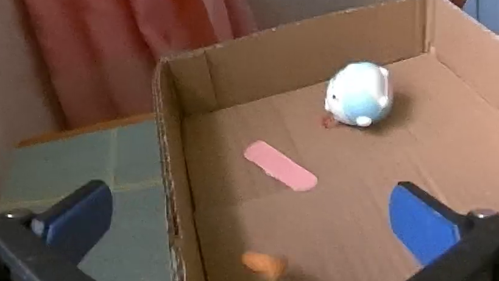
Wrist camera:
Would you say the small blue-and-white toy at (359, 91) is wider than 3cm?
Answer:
Yep.
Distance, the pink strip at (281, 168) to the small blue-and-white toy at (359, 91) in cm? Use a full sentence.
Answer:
The small blue-and-white toy at (359, 91) lies at a distance from the pink strip at (281, 168) of about 7.8cm.
